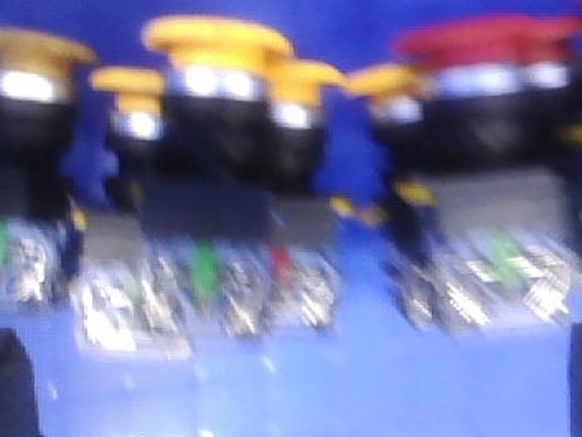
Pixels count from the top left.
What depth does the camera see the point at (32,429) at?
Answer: about 10.4 centimeters
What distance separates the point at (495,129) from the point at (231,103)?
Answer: about 6.5 centimeters
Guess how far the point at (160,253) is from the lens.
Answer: about 19.6 centimeters
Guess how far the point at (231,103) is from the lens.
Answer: about 19.7 centimeters
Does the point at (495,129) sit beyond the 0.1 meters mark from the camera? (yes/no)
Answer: yes
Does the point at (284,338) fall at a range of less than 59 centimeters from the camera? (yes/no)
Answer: yes
